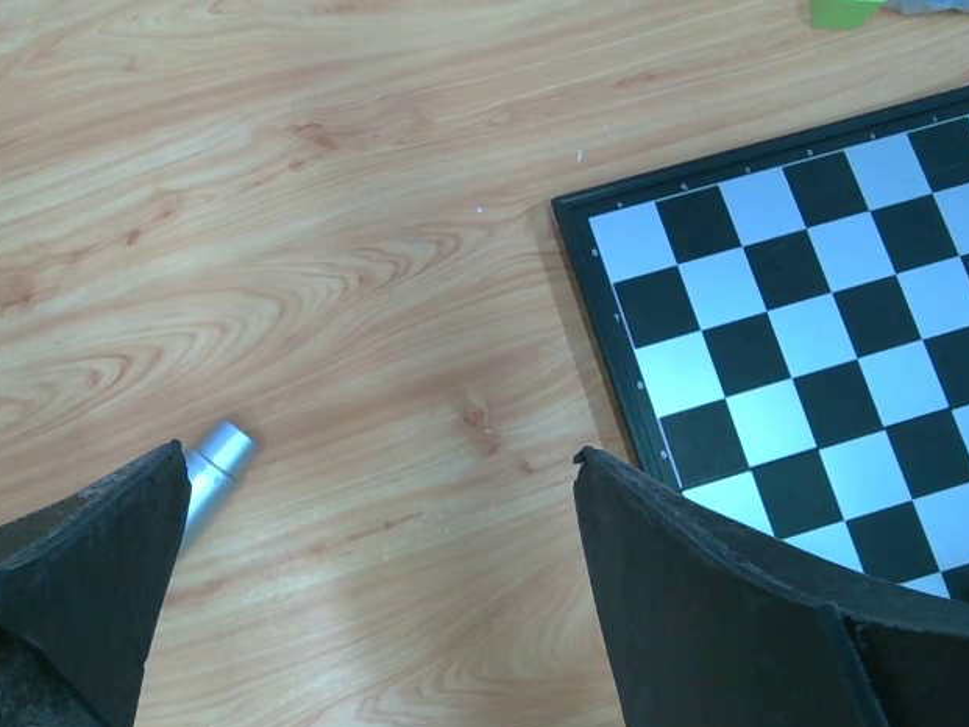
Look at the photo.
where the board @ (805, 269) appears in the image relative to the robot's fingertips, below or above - Above
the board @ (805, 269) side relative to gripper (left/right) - Right
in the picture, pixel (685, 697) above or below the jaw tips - Below
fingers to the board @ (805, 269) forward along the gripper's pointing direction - 0.179 meters
